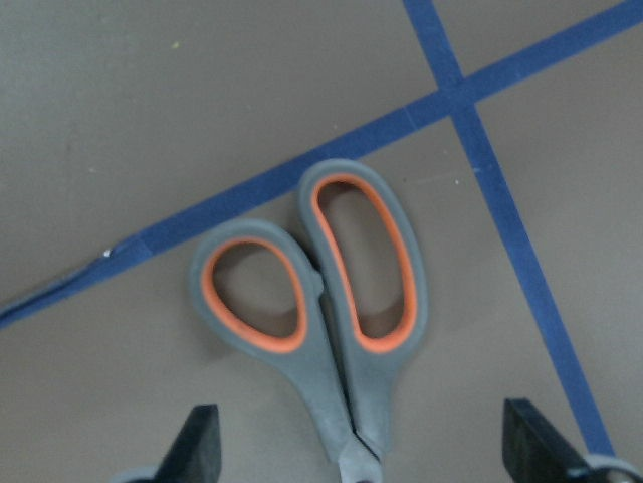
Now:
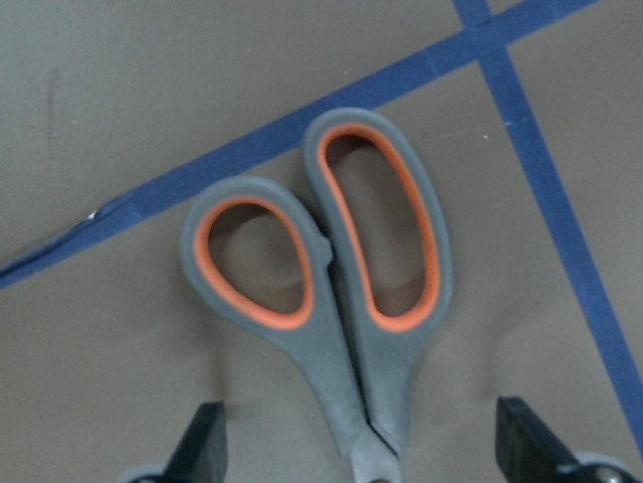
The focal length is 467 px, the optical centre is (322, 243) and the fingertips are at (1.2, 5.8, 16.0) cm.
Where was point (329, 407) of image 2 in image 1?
[319, 420]
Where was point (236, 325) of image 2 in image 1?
[238, 350]
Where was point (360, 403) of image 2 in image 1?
[347, 414]
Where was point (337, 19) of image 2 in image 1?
[327, 80]
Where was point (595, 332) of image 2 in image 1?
[550, 348]
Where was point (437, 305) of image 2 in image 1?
[414, 329]
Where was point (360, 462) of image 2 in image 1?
[346, 466]
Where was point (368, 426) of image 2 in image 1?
[354, 434]
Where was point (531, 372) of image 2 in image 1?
[496, 383]
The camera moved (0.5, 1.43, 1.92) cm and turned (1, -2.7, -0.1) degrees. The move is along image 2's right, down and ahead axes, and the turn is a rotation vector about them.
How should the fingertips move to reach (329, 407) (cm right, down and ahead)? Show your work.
Same point in image 1: (319, 420)
Lens distortion: small
Corrected for the turn = (319, 420) rotated by (-1, 2.7, 0.1) degrees = (341, 430)
Disparity in y = 430 − 407 = 23 px
Pixels from centre = 430 − 243 = 187 px
Depth = (focal length × move down − pixels from centre × move ahead) ÷ disparity = (467 × 1.43 − 187 × 1.92) ÷ 23 = (667.81 − 359.04) ÷ 23 = 308.77 ÷ 23 = 13.4 cm
Right of the camera = (x − centre x) × depth ÷ focal length = (329 − 322) × 13.4 ÷ 467 = 0.2 cm
Down from the camera = (y − centre y) × depth ÷ focal length = (407 − 243) × 13.4 ÷ 467 = 4.7 cm
From the fingertips = (right, down, depth) − fingertips = (0.2, 4.7, 13.4) − (1.2, 5.8, 16.0) = (-1.0, -1.1, -2.6) cm
Between the fingers? maybe
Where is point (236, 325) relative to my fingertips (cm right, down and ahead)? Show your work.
Same point in image 1: (238, 350)
Lens distortion: small
Corrected for the turn = (238, 350) rotated by (-1, 2.7, 0.1) degrees = (260, 358)
Disparity in y = 358 − 325 = 33 px
Pixels from centre = 358 − 243 = 115 px
Depth = (focal length × move down − pixels from centre × move ahead) ÷ disparity = (467 × 1.43 − 115 × 1.92) ÷ 33 = (667.81 − 220.8) ÷ 33 = 447.01 ÷ 33 = 13.5 cm
Right of the camera = (x − centre x) × depth ÷ focal length = (236 − 322) × 13.5 ÷ 467 = -2.5 cm
Down from the camera = (y − centre y) × depth ÷ focal length = (325 − 243) × 13.5 ÷ 467 = 2.4 cm
From the fingertips = (right, down, depth) − fingertips = (-2.5, 2.4, 13.5) − (1.2, 5.8, 16.0) = (-3.7, -3.4, -2.5) cm
Between the fingers? no
